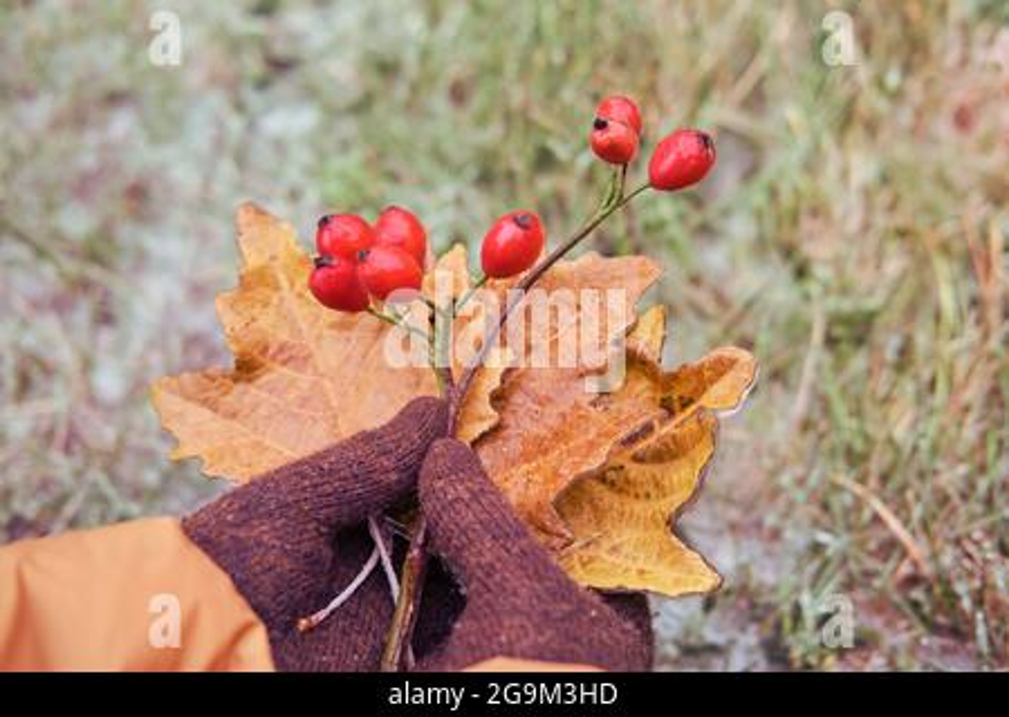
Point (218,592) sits 58.7cm from the camera.
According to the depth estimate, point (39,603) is 57.4cm from the camera.
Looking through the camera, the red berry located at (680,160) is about 60.1cm away.
